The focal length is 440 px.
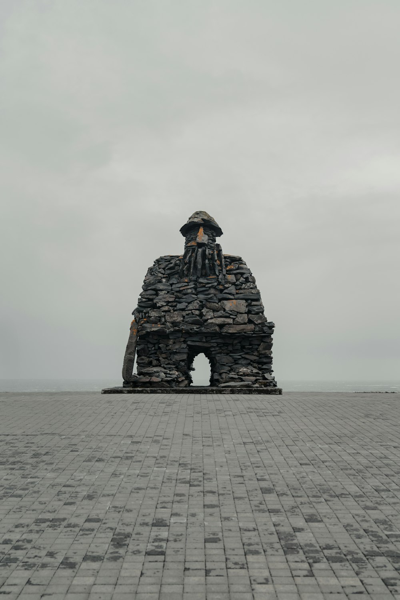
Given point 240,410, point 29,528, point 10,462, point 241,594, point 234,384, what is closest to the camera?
point 241,594

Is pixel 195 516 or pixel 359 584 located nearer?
pixel 359 584

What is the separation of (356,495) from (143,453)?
9.21 ft

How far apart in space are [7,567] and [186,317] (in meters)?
10.9

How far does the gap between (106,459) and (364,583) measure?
355 cm

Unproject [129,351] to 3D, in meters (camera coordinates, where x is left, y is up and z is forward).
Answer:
(2.26, -1.65, 14.22)

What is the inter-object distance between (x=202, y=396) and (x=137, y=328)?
4211 millimetres

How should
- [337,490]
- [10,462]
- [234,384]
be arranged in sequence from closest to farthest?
1. [337,490]
2. [10,462]
3. [234,384]

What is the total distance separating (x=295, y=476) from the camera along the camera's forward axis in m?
5.23

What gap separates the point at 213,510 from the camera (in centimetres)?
439

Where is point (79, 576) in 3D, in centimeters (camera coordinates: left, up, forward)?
(91, -208, 334)

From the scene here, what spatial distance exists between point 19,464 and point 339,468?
405cm

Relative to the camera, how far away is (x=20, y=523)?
13.7ft

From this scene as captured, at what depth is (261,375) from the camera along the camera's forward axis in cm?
1395

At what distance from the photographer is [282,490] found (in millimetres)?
4840

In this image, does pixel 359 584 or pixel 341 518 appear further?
pixel 341 518

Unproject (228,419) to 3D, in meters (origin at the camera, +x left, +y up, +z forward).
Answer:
(-0.52, -2.16, 8.05)

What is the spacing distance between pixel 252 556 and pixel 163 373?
10434 millimetres

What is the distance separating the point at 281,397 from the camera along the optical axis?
1103 centimetres

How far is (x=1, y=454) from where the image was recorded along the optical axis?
20.0 ft

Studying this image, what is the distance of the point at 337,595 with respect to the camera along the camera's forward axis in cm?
310

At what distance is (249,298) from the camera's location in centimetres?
1455

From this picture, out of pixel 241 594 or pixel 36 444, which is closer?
pixel 241 594
